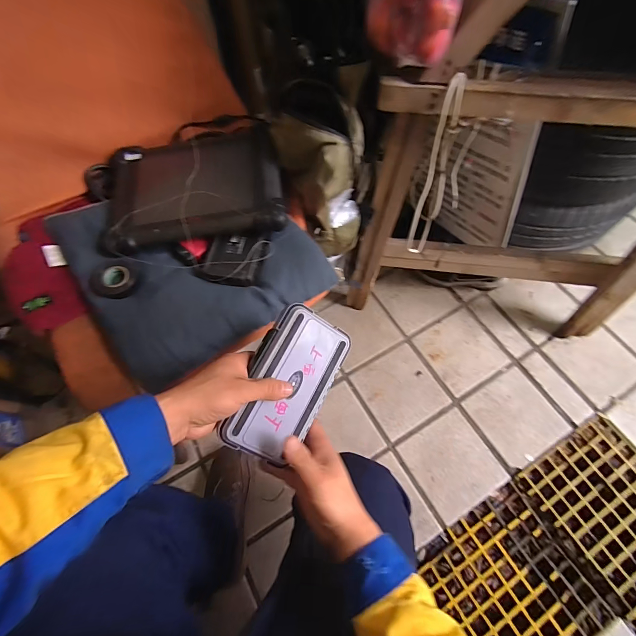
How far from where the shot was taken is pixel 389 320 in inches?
39.30

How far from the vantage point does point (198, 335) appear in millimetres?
510

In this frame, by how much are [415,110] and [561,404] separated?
2.678ft

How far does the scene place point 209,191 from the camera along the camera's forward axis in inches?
22.20

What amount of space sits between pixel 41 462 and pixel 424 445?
0.79 m

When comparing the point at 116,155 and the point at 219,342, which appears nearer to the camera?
the point at 219,342

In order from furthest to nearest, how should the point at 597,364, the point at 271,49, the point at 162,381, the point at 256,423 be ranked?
the point at 597,364
the point at 271,49
the point at 162,381
the point at 256,423

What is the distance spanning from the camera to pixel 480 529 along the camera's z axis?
0.78 m

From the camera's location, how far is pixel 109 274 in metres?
0.53

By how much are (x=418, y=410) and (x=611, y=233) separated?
880mm

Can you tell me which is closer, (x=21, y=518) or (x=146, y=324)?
(x=21, y=518)

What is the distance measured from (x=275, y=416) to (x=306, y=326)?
0.12 meters

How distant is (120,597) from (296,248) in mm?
477

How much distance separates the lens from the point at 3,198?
21.00 inches

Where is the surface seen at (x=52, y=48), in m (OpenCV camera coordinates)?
(-0.404, -0.410, 0.517)

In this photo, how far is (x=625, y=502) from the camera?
78.7cm

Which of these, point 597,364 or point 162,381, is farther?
point 597,364

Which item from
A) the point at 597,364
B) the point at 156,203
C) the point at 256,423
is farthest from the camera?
the point at 597,364

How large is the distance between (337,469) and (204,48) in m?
0.68

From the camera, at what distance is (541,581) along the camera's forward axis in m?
0.73

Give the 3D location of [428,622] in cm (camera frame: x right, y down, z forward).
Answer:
(10.7, 29.6, 33.1)

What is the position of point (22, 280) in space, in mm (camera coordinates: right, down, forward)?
(-463, -59, 533)

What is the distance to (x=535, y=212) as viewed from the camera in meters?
0.89
